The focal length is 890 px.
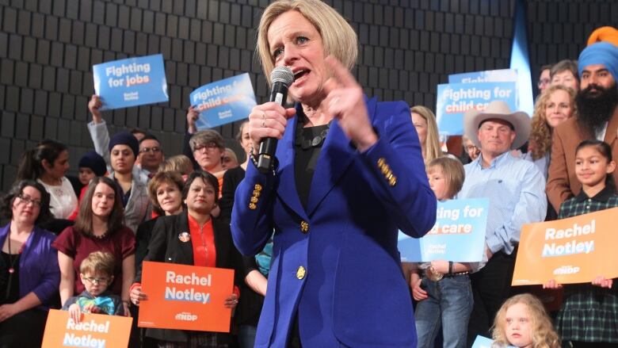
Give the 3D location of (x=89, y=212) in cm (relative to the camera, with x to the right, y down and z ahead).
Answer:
(-129, 22, 520)

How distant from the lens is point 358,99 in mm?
1626

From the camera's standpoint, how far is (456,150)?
22.9ft

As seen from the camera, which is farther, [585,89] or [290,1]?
[585,89]

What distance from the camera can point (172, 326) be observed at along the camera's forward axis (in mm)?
4523

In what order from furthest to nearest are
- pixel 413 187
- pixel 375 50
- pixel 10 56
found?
pixel 375 50
pixel 10 56
pixel 413 187

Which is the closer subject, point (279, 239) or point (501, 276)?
point (279, 239)

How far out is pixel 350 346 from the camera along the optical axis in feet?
5.38

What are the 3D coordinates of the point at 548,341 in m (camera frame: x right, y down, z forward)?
(1.09, 0.76, 4.02)

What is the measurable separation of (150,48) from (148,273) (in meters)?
4.98

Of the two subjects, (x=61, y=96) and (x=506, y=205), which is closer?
(x=506, y=205)

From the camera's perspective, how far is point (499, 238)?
457cm

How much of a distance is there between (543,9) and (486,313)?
6.85 metres

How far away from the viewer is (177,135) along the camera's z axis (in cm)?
906

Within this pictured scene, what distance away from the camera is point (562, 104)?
554 cm

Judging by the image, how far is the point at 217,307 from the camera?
459 cm

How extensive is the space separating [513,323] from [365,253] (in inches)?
102

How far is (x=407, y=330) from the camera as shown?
1.68 metres

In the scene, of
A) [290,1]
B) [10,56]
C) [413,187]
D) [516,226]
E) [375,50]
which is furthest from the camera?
[375,50]

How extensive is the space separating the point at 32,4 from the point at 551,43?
5830 millimetres

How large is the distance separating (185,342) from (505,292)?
167 cm

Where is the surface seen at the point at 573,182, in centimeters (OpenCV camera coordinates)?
(145, 5, 484)

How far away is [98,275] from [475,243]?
2054 millimetres
